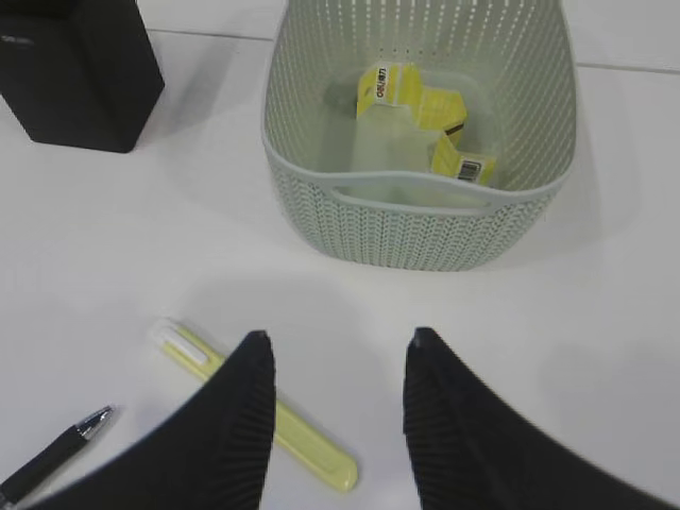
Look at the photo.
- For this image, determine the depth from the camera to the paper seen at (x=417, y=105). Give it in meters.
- Roughly 0.363 meters.
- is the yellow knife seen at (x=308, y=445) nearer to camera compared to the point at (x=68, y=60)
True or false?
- true
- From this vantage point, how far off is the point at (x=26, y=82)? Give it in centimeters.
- 31.6 centimeters.
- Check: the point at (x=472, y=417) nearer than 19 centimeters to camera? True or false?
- true
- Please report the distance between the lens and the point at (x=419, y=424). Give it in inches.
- The point at (x=419, y=424) sits about 4.1 inches away.
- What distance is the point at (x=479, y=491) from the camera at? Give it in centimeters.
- Its depth is about 6.6 centimeters.
